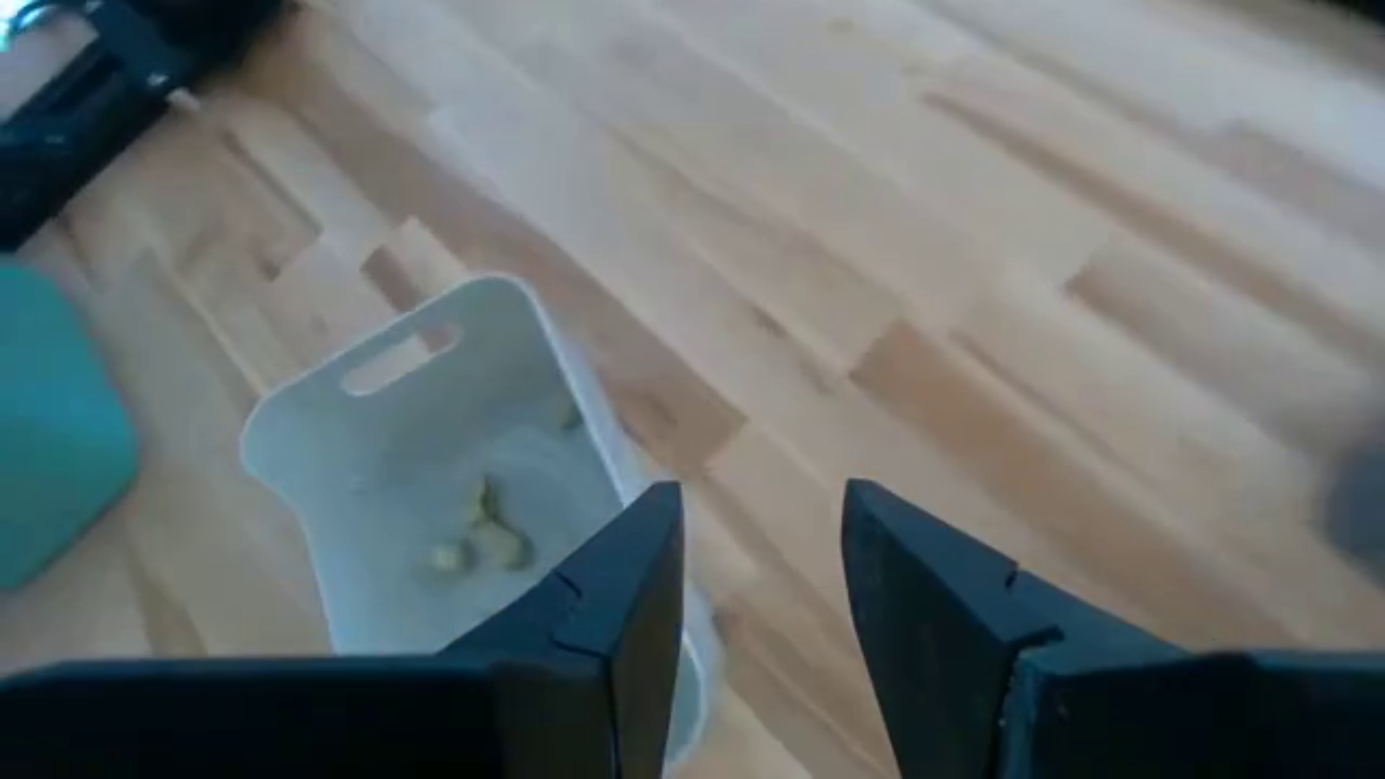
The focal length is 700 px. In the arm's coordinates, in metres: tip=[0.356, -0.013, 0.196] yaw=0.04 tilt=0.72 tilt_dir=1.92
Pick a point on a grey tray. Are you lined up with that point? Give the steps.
Grey tray: at (436, 464)
Spot straight below the gripper: (854, 579)
Error right in the picture ≈ -0.200 m
Error up in the picture ≈ 0.057 m
Picture right, in the arm's axes = (cos(yaw), sin(yaw)) = (cos(0.04), sin(0.04)) = (0.999, 0.040)
Picture up, in the arm's axes = (-sin(yaw), cos(yaw)) = (-0.040, 0.999)
Move = error right · picture right + error up · picture up = -0.200 · (0.999, 0.040) + 0.057 · (-0.040, 0.999) = (-0.202, 0.049) m
New position = tip + move = (0.356, -0.013) + (-0.202, 0.049) = (0.154, 0.036) m
Length of the move = √((-0.202)² + 0.049²) = 0.208 m
Lined up (within 0.02 m)? 0.208 ≥ 0.02, so no
